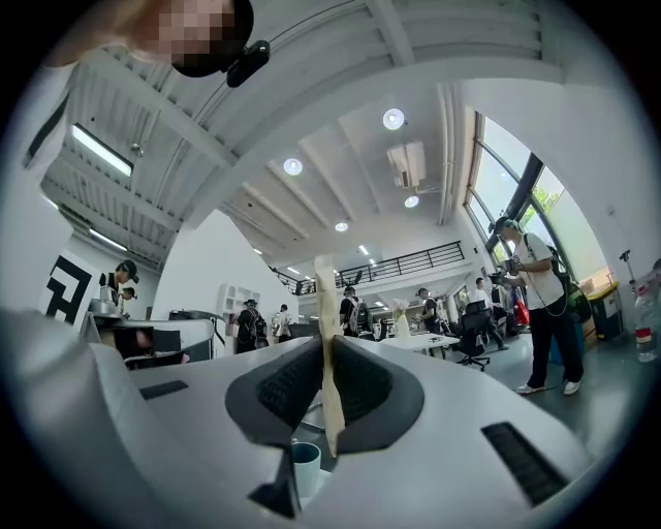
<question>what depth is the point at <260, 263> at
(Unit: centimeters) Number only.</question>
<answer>443</answer>
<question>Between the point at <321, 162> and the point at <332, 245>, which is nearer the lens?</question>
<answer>point at <321, 162></answer>
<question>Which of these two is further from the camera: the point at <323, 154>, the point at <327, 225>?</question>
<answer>point at <327, 225></answer>
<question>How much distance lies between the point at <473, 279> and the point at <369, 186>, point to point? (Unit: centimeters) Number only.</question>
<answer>502</answer>
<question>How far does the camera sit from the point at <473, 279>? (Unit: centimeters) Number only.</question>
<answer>423</answer>
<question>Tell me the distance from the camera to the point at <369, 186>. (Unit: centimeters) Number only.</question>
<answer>547</answer>
